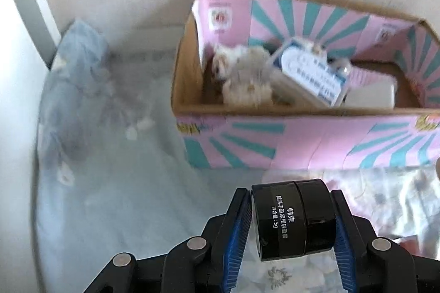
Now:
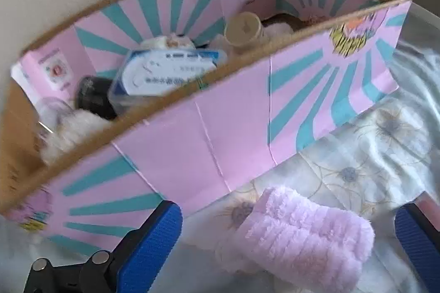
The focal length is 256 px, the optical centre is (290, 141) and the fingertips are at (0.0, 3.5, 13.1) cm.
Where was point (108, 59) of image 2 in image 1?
[262, 32]
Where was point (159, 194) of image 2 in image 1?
[275, 150]
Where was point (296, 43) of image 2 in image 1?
[398, 115]
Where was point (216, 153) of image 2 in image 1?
[321, 145]
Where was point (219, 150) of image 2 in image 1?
[323, 145]
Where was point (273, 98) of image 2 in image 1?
[368, 134]
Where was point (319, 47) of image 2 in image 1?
[408, 121]
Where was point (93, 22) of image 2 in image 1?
[267, 3]
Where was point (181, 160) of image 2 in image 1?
[303, 139]
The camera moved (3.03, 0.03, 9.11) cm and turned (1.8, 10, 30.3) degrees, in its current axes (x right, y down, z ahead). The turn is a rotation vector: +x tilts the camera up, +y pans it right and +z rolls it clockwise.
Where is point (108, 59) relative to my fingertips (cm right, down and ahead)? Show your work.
Match in image 1: (262, 32)
Lens distortion: too large to triangulate
Depth ≈ 19.0 cm
Right of the camera ≈ -17.4 cm
Down from the camera ≈ -7.9 cm
Offset = (right, down, depth) - fingertips = (-17.4, -7.9, 19.0) - (0.0, 3.5, 13.1) = (-17.4, -11.4, 5.9) cm
Between the fingers? no
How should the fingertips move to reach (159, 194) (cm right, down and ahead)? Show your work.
Match in image 1: (275, 150)
Lens distortion: too large to triangulate
Depth ≈ 13.1 cm
Right of the camera ≈ -7.5 cm
Down from the camera ≈ 3.0 cm
Offset = (right, down, depth) - fingertips = (-7.5, 3.0, 13.1) - (0.0, 3.5, 13.1) = (-7.5, -0.5, 0.0) cm
Between the fingers? no
